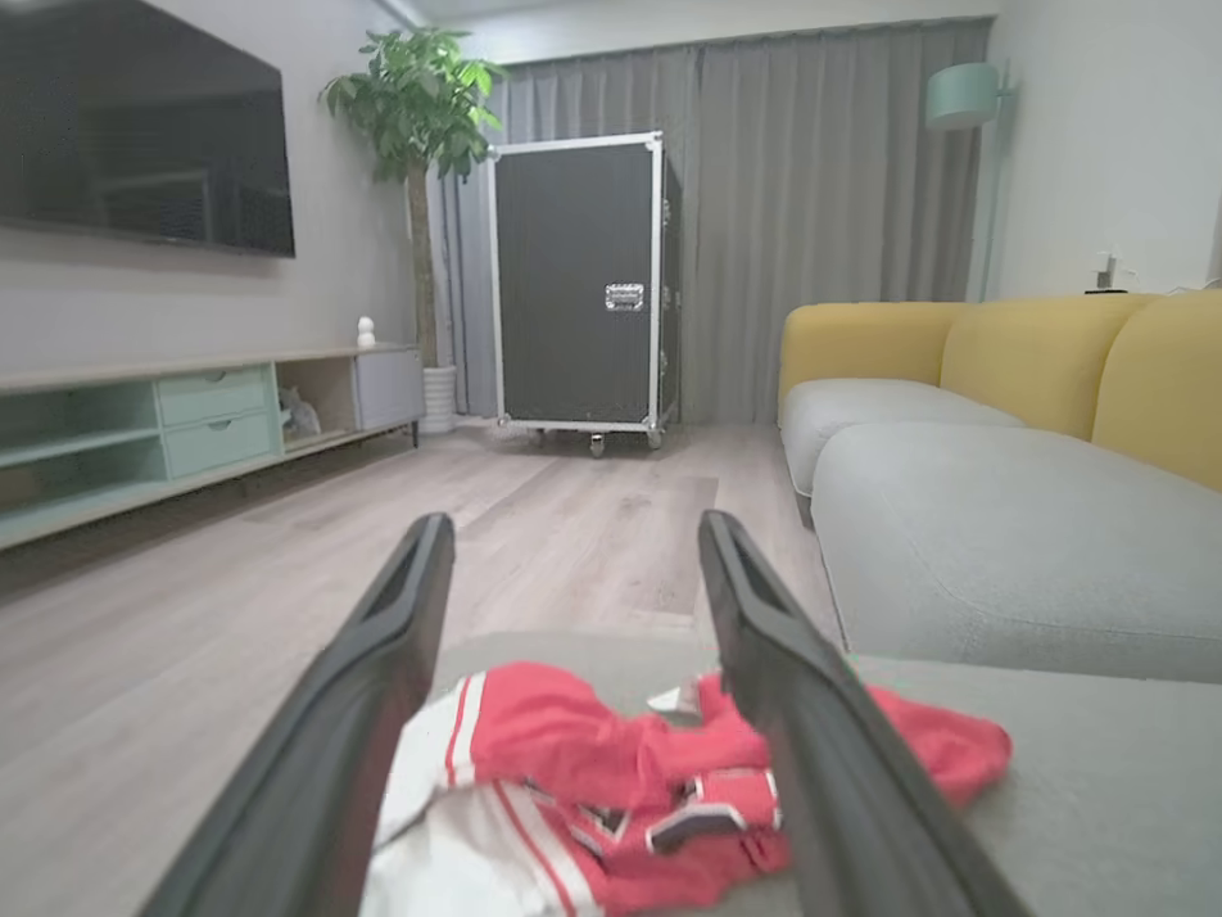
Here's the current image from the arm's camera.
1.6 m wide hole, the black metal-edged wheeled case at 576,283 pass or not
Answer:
yes
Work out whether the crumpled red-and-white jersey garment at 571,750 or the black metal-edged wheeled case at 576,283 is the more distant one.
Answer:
the black metal-edged wheeled case
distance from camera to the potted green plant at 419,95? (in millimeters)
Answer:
about 2836 mm
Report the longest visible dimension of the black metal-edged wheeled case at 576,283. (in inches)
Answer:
about 46.0 in
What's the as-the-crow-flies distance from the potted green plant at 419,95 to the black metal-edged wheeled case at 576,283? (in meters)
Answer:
about 1.224 m
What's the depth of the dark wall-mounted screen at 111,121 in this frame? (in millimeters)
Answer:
about 1739 mm
